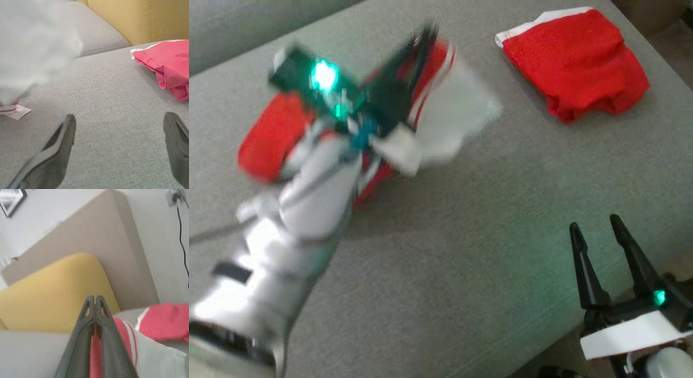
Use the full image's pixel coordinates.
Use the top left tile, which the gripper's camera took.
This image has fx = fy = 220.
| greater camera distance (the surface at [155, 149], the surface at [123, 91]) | The surface at [123, 91] |
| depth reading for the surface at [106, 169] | 8.8 in |
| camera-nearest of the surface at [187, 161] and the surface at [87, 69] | The surface at [187, 161] |
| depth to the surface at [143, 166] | 8.6 in |
